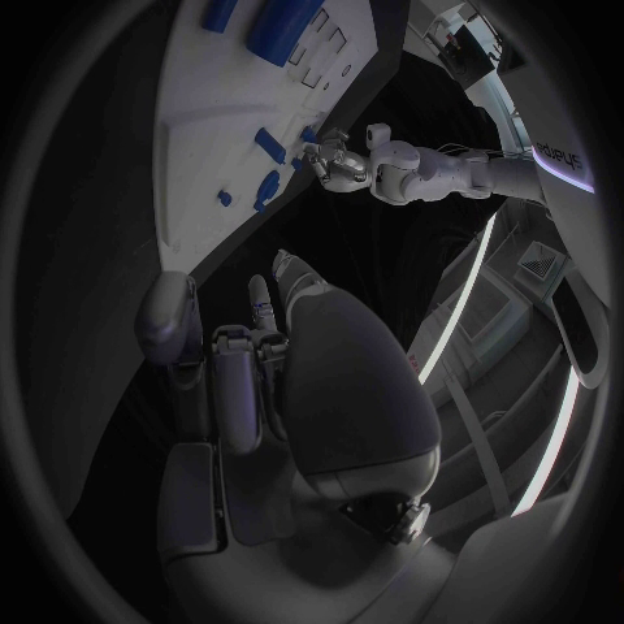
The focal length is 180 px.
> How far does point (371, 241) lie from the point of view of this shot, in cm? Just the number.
80
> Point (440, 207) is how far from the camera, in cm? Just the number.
86
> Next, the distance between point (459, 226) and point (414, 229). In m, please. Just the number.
0.56
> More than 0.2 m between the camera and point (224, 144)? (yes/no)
no
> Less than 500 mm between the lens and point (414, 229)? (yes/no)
no
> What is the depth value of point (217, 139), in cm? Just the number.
11
